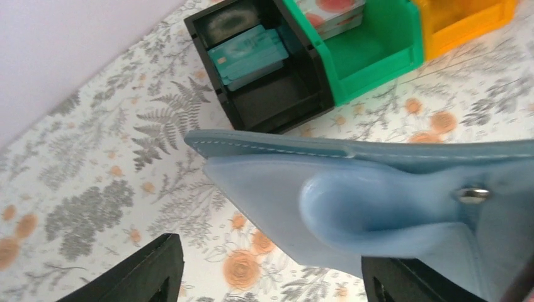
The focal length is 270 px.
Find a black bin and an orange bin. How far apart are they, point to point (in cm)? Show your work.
Black bin: at (269, 103), depth ≈ 37.5 cm
Orange bin: at (481, 12), depth ≈ 32.0 cm
Difference across the image ≈ 26.9 cm
Depth difference = 37.5 - 32.0 = 5.5 cm
Distance = sqrt(difference across the image^2 + depth difference^2) = sqrt(26.9^2 + 5.5^2) = 27.5 cm
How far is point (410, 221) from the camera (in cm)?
8.3
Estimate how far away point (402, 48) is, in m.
0.335
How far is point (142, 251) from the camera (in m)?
0.075
